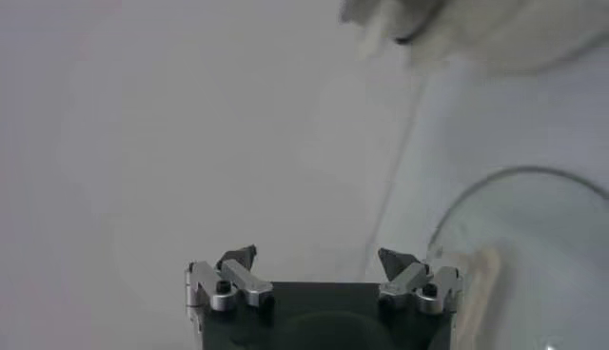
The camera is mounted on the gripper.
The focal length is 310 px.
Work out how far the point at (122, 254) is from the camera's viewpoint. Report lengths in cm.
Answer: Roughly 65.1 centimetres.
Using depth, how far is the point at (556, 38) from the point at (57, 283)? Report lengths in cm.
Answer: Roughly 90.0 centimetres.
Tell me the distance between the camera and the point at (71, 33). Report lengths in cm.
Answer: Roughly 57.0 centimetres.
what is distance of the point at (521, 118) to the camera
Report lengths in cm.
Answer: Roughly 34.7 centimetres.
